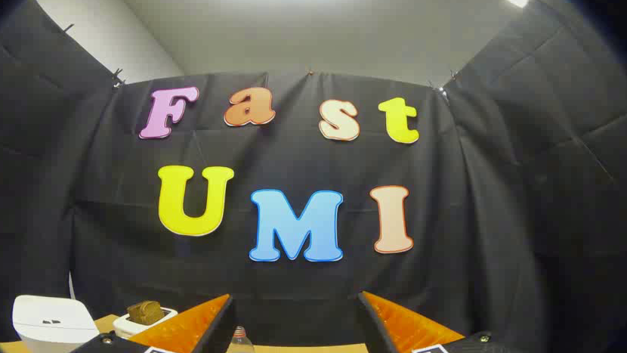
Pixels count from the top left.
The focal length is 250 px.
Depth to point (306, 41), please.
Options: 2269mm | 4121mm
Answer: 2269mm
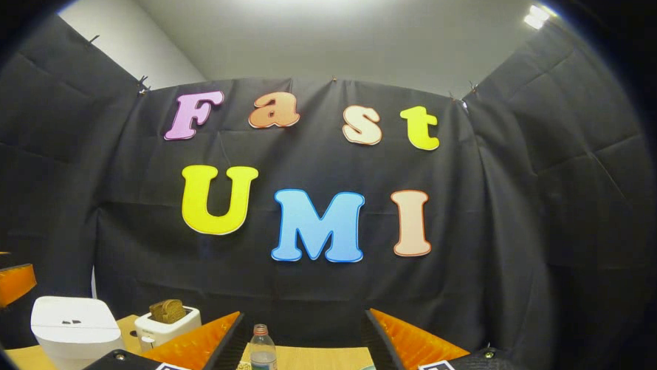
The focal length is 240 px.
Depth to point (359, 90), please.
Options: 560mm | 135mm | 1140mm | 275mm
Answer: 1140mm
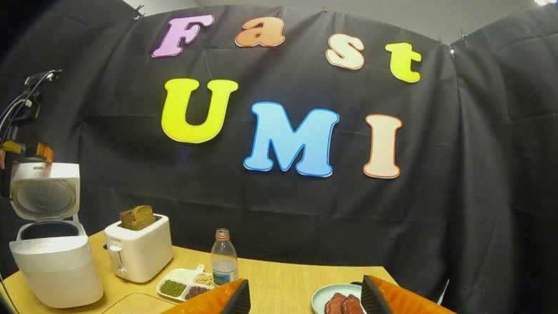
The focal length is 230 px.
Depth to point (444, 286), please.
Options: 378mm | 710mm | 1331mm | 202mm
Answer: 710mm
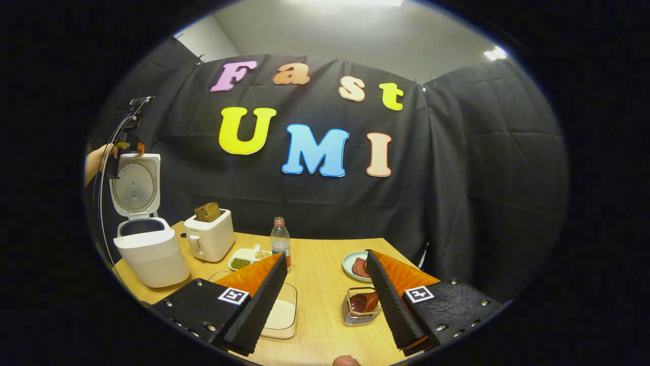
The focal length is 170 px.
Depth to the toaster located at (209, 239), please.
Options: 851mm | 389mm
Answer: 389mm
